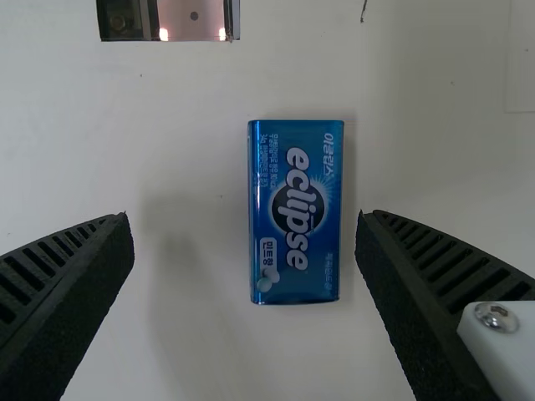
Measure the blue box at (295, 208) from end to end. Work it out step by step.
Physical size ≈ 7.6 cm
Endpoints: (295, 120), (295, 303)
Size in pixels = 303 - 120 = 183 px
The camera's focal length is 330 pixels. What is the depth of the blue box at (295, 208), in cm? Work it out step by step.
Depth = focal length × physical size / size in pixels = 330 × 7.6 / 183 = 13.7 cm
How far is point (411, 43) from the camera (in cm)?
14.3
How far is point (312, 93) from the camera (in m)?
0.14
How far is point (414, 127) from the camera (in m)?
0.15
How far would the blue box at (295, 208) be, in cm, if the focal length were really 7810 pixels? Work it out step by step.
Depth = focal length × physical size / size in pixels = 7810 × 7.6 / 183 = 324.3 cm
